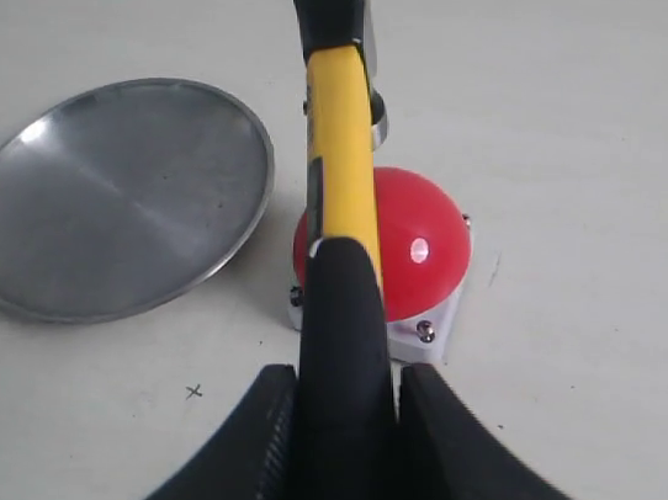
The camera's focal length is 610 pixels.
Operator: Distance of the point at <476, 102> relative to the red button at <412, 244> in metres? No need to be exact. Number only.
Robot: 0.20
Operator: Depth ordering question: the hammer at <340, 176> in front of the silver plate at <116, 193> relative to the camera? (Y/N)
Robot: Y
Operator: Can you tell me whether the point at <142, 461> or the point at <95, 81> is closer to the camera?
Robot: point at <142, 461>
Operator: Looking at this photo, what's the depth of the point at <238, 361> in metres? No need to be exact. Number only.
Robot: 0.34
